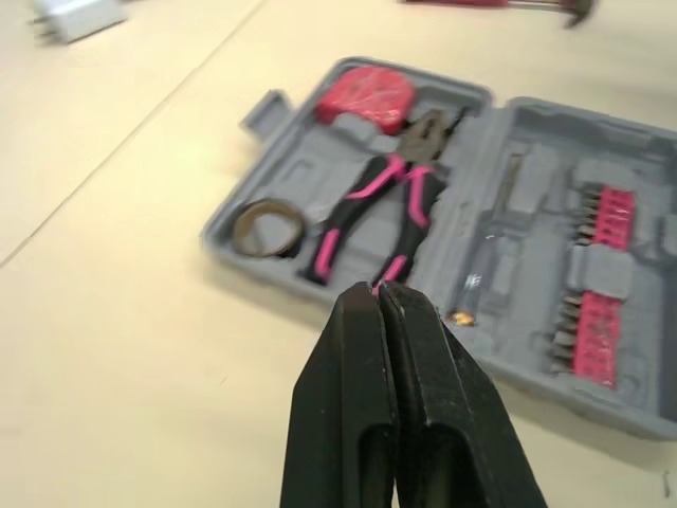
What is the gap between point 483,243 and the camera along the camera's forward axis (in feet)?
0.747

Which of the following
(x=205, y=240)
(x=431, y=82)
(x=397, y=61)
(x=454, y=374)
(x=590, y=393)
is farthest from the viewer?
(x=397, y=61)

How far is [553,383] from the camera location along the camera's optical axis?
0.179 meters

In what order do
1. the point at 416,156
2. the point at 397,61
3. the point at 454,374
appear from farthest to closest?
the point at 397,61 > the point at 416,156 > the point at 454,374

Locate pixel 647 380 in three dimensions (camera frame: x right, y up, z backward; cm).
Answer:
(14.2, -5.9, -19.1)

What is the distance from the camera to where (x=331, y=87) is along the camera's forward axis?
0.305 m

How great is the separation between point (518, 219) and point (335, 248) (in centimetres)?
10.7

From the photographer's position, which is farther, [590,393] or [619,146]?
[619,146]

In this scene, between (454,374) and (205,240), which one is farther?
(205,240)

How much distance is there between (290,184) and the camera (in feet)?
0.847

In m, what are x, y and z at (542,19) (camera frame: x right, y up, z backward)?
(0.186, 0.217, -0.383)

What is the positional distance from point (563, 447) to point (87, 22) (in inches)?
20.13

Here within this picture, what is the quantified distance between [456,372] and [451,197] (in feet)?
0.624

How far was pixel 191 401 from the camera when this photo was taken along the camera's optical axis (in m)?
0.194

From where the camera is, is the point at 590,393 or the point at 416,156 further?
the point at 416,156

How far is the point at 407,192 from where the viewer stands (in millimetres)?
246

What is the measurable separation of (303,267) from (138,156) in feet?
0.549

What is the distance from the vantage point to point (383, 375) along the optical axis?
6.3 centimetres

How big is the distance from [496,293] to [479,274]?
0.013m

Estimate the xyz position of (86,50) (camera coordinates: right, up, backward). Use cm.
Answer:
(-24.4, 19.4, -39.4)

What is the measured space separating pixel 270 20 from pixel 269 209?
0.862 ft

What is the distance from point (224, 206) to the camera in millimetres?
241

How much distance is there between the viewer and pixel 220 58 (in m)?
0.373
